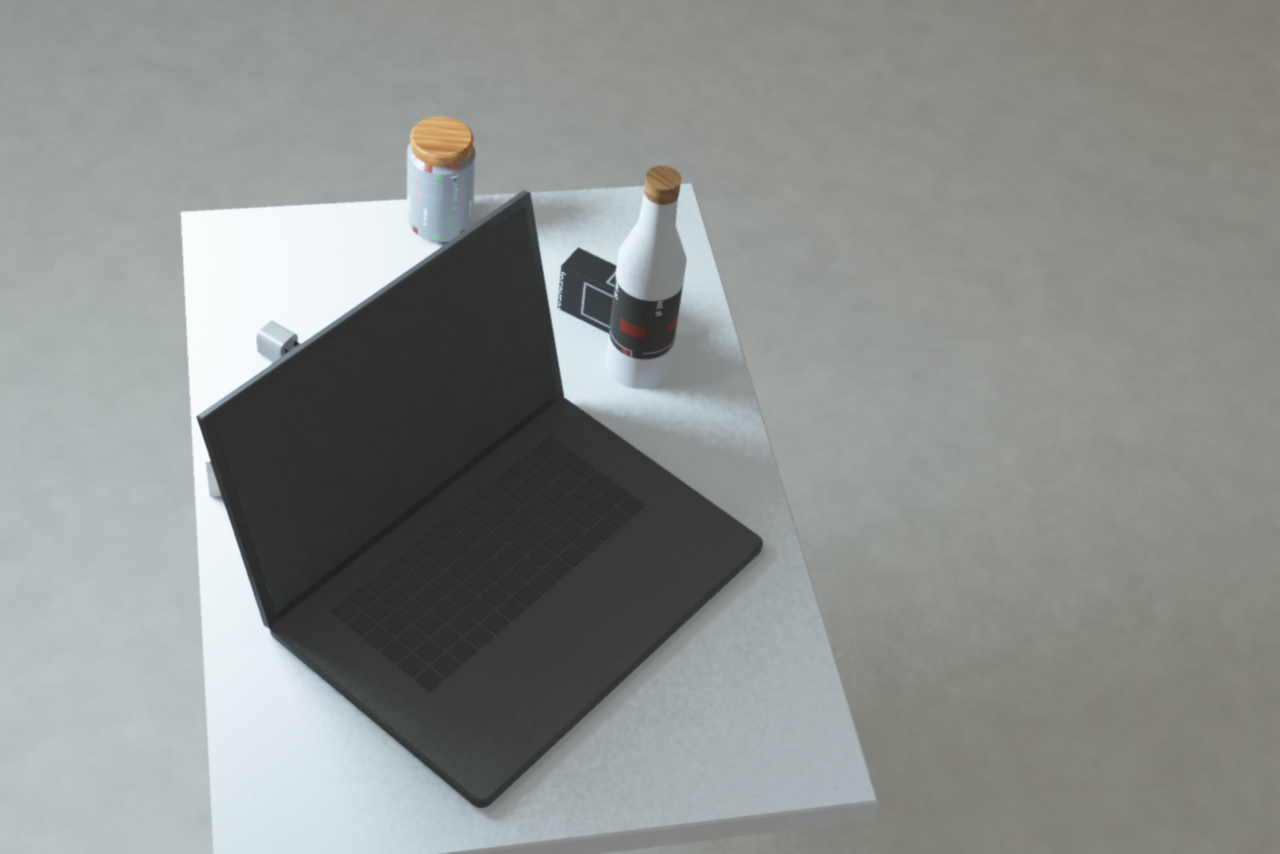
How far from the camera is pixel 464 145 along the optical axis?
178.5 cm

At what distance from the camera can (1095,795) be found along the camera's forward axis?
2592 mm

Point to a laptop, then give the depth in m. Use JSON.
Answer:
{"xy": [459, 515], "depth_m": 1.626}

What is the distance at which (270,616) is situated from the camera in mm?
1531

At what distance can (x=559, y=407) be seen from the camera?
1.717 m

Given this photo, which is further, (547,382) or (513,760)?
(547,382)

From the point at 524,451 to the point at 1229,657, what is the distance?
58.07 inches

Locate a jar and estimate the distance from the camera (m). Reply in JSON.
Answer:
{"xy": [440, 179], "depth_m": 1.790}

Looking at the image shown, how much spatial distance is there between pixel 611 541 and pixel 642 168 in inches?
70.86

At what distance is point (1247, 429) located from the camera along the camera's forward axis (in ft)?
10.056

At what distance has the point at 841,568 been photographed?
280.5 centimetres

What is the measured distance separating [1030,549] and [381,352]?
1.573 meters

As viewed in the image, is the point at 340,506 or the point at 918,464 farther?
the point at 918,464

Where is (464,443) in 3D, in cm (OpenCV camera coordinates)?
(-15.0, 1.4, 164.1)

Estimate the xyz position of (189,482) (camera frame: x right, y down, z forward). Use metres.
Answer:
(-0.656, 0.081, 2.796)

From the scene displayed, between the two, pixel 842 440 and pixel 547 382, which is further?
pixel 842 440

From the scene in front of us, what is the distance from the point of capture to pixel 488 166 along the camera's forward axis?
130.12 inches

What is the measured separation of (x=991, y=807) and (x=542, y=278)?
1248 mm

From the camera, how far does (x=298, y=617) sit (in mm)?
1544
